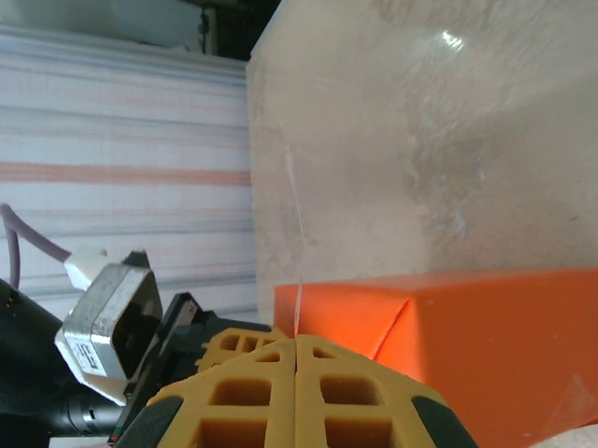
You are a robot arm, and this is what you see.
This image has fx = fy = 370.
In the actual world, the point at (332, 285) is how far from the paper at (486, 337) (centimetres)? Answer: Close to 8.3 cm.
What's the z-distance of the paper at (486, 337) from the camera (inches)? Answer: About 6.0 in.
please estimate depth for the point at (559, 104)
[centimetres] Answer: Estimated at 22.9 cm.
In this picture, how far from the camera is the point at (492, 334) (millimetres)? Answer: 153 mm, roughly.
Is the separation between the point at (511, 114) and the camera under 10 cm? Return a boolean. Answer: false
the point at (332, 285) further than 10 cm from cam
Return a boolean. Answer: true
